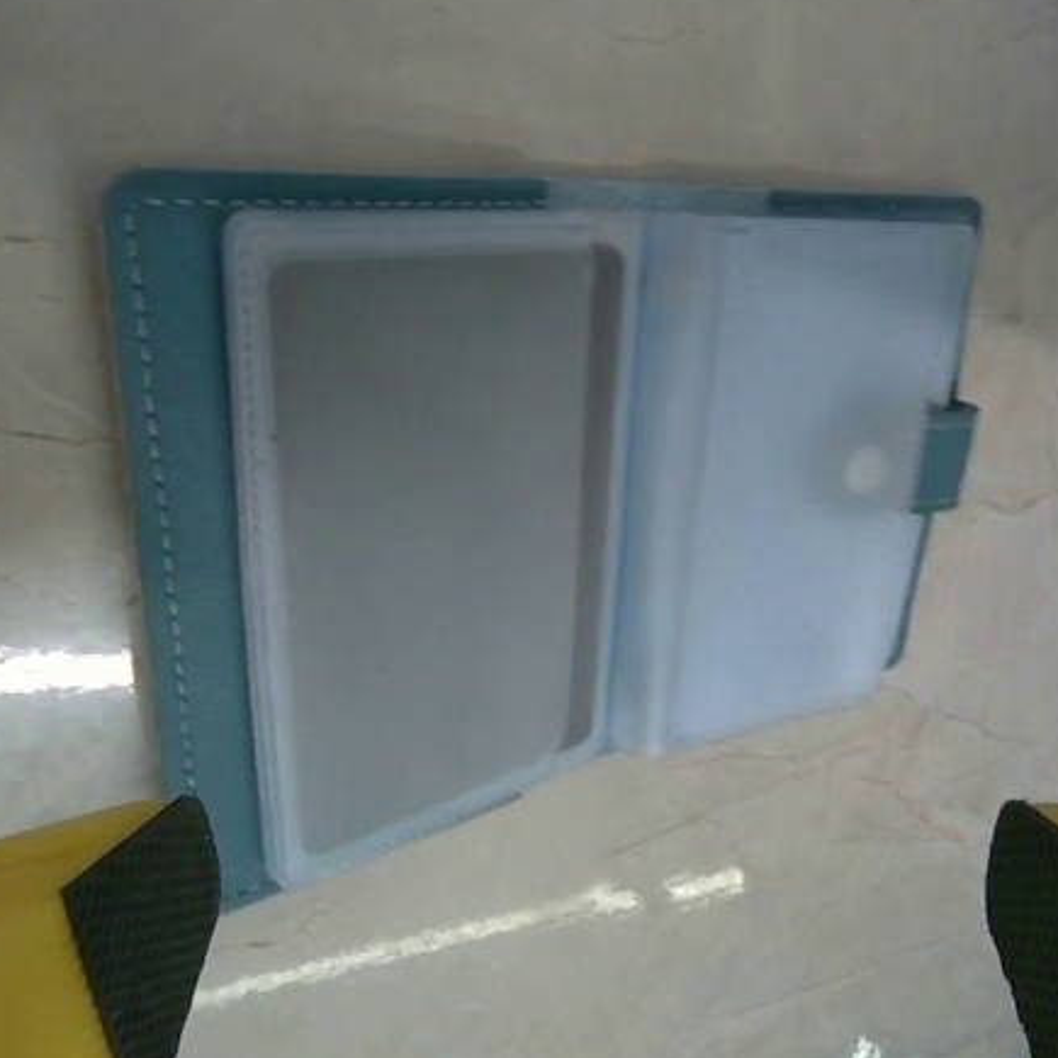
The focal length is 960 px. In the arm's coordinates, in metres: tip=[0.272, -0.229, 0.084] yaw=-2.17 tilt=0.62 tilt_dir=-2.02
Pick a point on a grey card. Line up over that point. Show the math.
Grey card: at (441, 563)
Going straight down, the gripper lands at: (381, 636)
Error right in the image ≈ 0.010 m
Error up in the image ≈ 0.008 m
Image right, in the arm's axes = (cos(yaw), sin(yaw)) = (cos(-2.17), sin(-2.17)) = (-0.564, -0.826)
Image up, in the arm's axes = (-sin(yaw), cos(yaw)) = (0.826, -0.564)
Move = error right * image right + error up * image up = 0.010 * (-0.564, -0.826) + 0.008 * (0.826, -0.564) = (0.001, -0.013) m
New position = tip + move = (0.272, -0.229) + (0.001, -0.013) = (0.273, -0.242) m
Distance to move = sqrt(0.001^2 + (-0.013)^2) = 0.013 m
Lined up already (within 0.02 m)? 0.013 < 0.02, so yes
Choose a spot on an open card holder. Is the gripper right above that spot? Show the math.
Open card holder: at (806, 514)
Going straight down, the gripper lands at: (381, 636)
Error right in the image ≈ 0.082 m
Error up in the image ≈ -0.001 m
Image right, in the arm's axes = (cos(yaw), sin(yaw)) = (cos(-2.17), sin(-2.17)) = (-0.564, -0.826)
Image up, in the arm's axes = (-sin(yaw), cos(yaw)) = (0.826, -0.564)
Move = error right * image right + error up * image up = 0.082 * (-0.564, -0.826) + (-0.001) * (0.826, -0.564) = (-0.047, -0.067) m
New position = tip + move = (0.272, -0.229) + (-0.047, -0.067) = (0.225, -0.296) m
Distance to move = sqrt((-0.047)^2 + (-0.067)^2) = 0.082 m
Lined up (within 0.02 m)? 0.082 >= 0.02, so no
